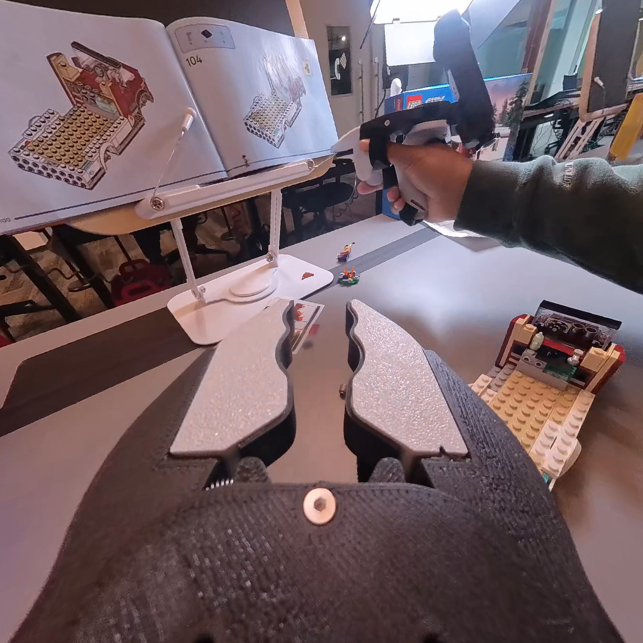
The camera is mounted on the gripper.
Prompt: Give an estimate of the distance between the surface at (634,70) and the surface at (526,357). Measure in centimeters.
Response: Around 732.2 cm

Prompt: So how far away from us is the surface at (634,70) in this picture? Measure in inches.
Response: Around 165.3 in

